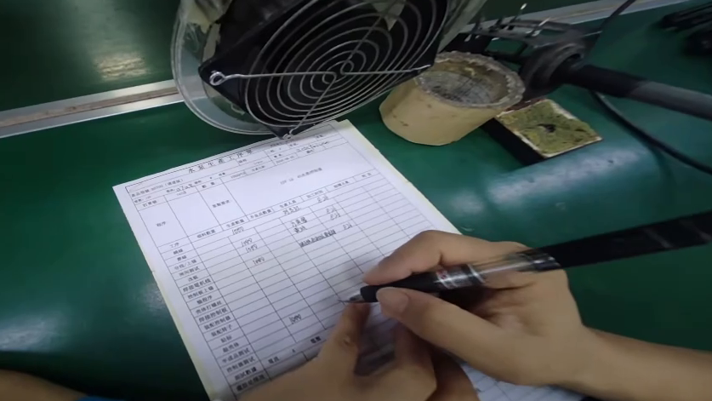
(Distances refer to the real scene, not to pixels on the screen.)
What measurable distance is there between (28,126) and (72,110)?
1.71 inches

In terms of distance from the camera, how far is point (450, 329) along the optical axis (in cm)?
13.3

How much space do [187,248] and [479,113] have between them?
0.811 ft

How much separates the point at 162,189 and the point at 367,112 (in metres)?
0.210

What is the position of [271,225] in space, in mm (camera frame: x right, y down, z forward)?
(-61, 24, 197)

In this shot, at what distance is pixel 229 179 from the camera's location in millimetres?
199

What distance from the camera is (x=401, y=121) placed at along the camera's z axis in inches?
10.51

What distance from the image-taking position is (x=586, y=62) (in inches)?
11.07

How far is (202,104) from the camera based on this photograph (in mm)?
155

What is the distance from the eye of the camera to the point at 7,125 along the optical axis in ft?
0.463

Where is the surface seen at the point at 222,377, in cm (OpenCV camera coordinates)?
(-7.5, 14.0, 14.2)

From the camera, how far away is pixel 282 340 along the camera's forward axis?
0.541 feet

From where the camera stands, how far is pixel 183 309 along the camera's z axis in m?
0.147

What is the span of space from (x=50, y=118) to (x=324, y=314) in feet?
1.024

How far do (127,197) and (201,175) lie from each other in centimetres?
6.2

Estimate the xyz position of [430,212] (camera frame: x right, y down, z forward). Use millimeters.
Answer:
(51, 13, 250)

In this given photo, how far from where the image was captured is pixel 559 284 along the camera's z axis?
161 mm
